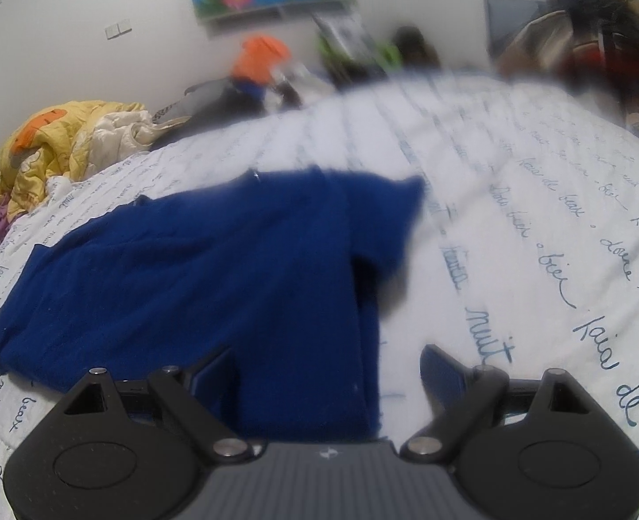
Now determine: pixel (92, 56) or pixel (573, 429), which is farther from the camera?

Pixel (92, 56).

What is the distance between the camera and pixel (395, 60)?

2.08 meters.

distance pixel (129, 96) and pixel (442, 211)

2.22 meters.

